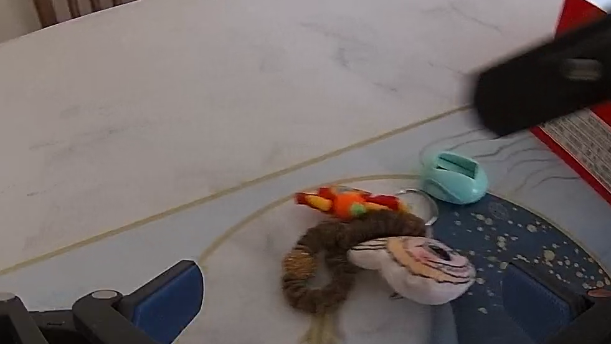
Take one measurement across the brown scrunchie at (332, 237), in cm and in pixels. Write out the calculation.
True size: about 6.5 cm
Edges: (286, 299), (392, 211)
Size in pixels = sqrt((392 - 286)^2 + (299 - 211)^2) = 138 px
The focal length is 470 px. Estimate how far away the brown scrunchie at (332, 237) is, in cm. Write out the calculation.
Distance from the camera = focal length * true size / size in pixels = 470 * 6.5 / 138 = 22.1 cm
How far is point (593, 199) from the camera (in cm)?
27.5
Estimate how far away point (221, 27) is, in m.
0.401
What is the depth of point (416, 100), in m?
0.337
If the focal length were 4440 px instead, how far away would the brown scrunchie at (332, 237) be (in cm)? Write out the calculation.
Distance from the camera = focal length * true size / size in pixels = 4440 * 6.5 / 138 = 209.1 cm
